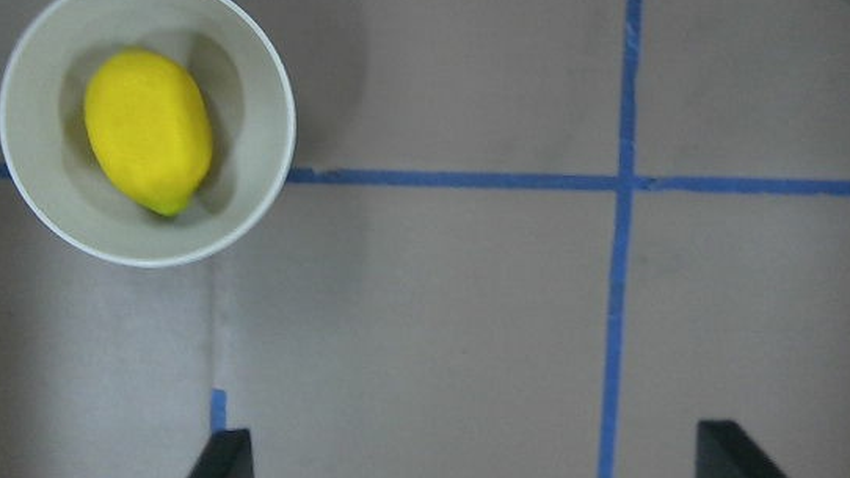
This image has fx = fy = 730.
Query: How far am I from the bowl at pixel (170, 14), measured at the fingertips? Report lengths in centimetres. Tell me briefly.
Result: The bowl at pixel (170, 14) lies roughly 32 centimetres from the fingertips.
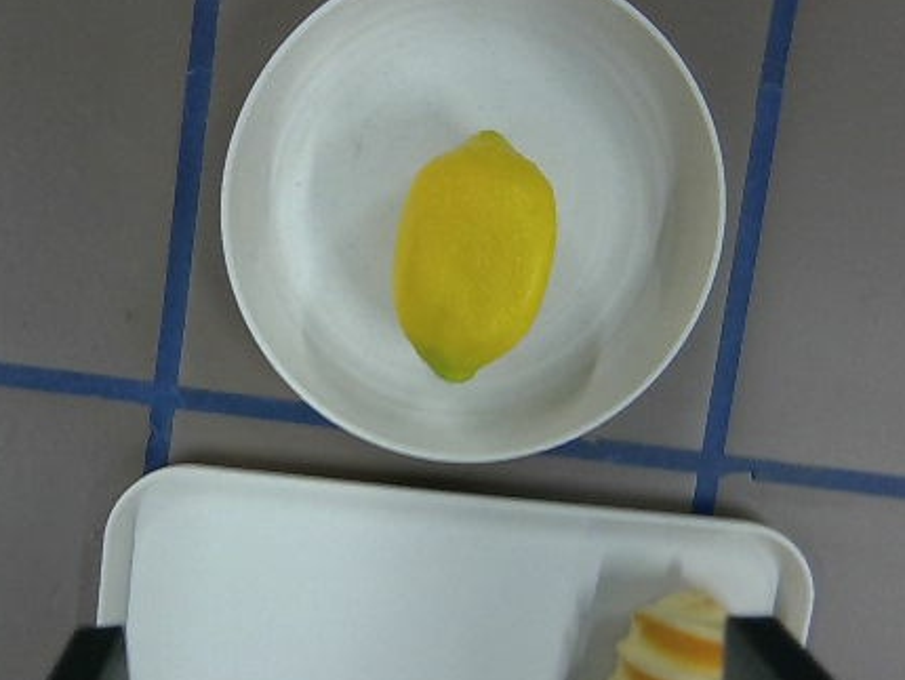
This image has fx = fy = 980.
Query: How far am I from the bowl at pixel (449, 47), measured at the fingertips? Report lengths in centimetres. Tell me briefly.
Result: The bowl at pixel (449, 47) lies roughly 28 centimetres from the fingertips.
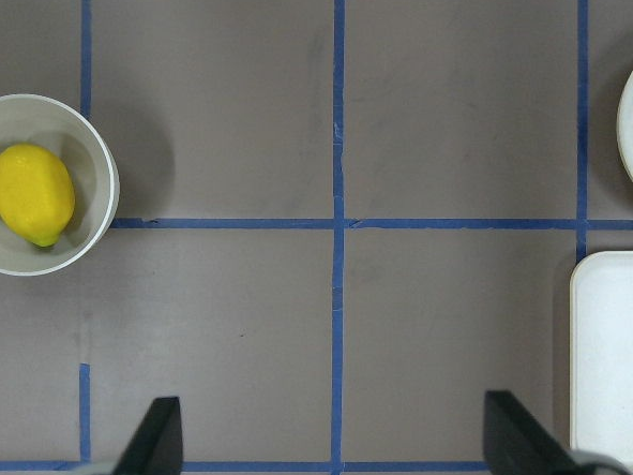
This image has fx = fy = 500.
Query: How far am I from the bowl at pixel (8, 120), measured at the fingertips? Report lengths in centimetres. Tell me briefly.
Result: The bowl at pixel (8, 120) lies roughly 41 centimetres from the fingertips.
